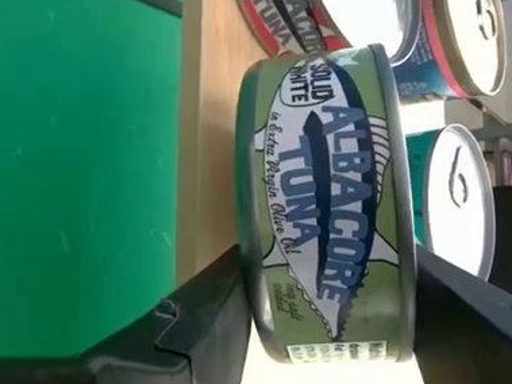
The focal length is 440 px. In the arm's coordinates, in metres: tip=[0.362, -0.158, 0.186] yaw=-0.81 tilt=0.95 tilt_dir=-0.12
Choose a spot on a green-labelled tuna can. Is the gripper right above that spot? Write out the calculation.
Green-labelled tuna can: at (330, 202)
Going straight down, the gripper lands at: (51, 269)
Gap right in the picture ≈ -0.020 m (measured parallel to the ground, though from here the point appears right of the landing spot)
Gap up in the picture ≈ 0.012 m
Picture right, in the arm's axes = (cos(yaw), sin(yaw)) = (cos(-0.81), sin(-0.81)) = (0.689, -0.724)
Picture up, in the arm's axes = (-sin(yaw), cos(yaw)) = (0.724, 0.689)
Move = gap right × picture right + gap up × picture up = -0.020 × (0.689, -0.724) + 0.012 × (0.724, 0.689) = (-0.005, 0.023) m
Target = tip + move = (0.362, -0.158) + (-0.005, 0.023) = (0.357, -0.135) m
Length of the move = √((-0.005)² + 0.023²) = 0.024 m
Lined up (within 0.02 m)? 0.024 ≥ 0.02, so no
